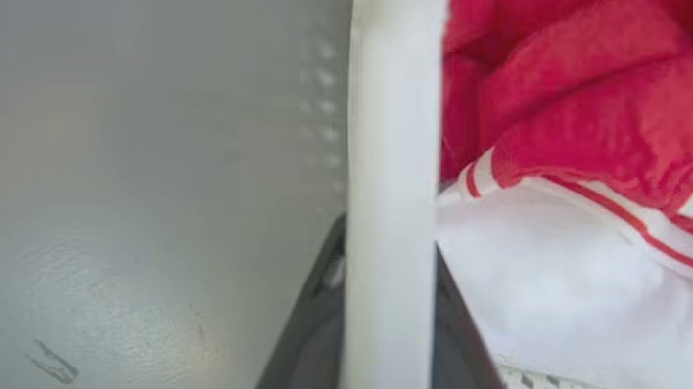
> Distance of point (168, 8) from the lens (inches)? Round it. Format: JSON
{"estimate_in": 7}
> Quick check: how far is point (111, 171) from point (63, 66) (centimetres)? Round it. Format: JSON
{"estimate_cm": 4}
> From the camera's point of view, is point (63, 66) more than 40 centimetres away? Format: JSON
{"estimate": false}
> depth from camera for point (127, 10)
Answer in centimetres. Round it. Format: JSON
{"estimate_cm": 18}
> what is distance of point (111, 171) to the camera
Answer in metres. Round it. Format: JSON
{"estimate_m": 0.19}
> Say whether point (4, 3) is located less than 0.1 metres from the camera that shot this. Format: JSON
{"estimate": false}
